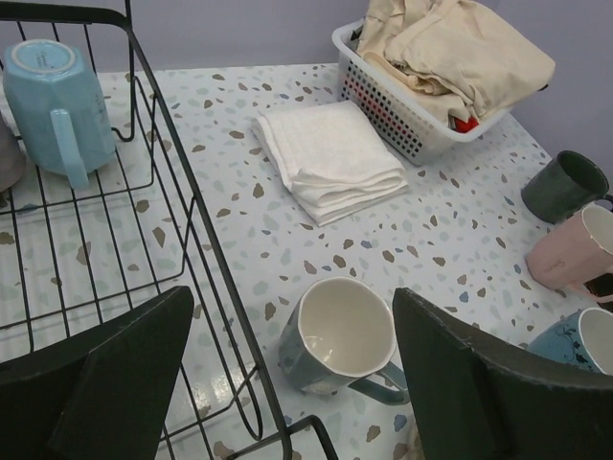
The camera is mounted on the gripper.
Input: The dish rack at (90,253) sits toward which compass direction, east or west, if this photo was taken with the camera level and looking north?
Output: West.
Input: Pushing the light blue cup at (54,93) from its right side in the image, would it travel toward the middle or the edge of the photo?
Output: The edge.
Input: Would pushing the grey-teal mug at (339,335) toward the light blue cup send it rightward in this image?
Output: No.
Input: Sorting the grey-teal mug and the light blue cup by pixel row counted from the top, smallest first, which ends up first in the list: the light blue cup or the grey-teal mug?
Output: The light blue cup.
